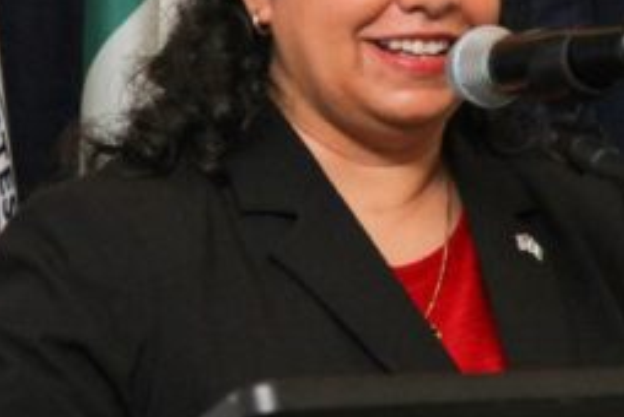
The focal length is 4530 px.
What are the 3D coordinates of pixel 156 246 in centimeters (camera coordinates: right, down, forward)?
(-13, 3, 379)

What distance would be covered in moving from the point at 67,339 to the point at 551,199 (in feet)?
2.65

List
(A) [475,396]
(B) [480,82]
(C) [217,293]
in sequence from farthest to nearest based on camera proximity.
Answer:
(C) [217,293], (B) [480,82], (A) [475,396]

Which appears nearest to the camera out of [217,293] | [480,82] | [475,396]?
[475,396]

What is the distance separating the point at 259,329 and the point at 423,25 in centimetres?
38

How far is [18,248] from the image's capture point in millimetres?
3725

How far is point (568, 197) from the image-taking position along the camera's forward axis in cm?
433

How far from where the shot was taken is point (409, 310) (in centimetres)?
377

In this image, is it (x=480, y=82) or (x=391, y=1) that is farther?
(x=391, y=1)

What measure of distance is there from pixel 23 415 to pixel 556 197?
0.97 meters

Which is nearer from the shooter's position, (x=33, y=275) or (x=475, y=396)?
(x=475, y=396)

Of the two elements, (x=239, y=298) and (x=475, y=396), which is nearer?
(x=475, y=396)

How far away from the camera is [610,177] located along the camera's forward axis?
3.01 meters

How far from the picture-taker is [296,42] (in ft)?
13.6

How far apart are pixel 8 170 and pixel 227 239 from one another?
3.41 feet

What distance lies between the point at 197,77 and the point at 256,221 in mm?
285

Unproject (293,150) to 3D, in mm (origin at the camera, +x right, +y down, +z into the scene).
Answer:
(-16, -51, 4038)

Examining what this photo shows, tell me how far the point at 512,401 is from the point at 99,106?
2.86m

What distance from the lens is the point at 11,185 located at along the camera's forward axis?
489 centimetres

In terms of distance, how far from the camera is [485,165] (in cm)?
430

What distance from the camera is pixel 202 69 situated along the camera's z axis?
4.17 meters

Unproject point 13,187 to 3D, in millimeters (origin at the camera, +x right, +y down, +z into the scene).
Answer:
(-322, -23, 4909)

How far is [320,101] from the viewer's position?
412cm
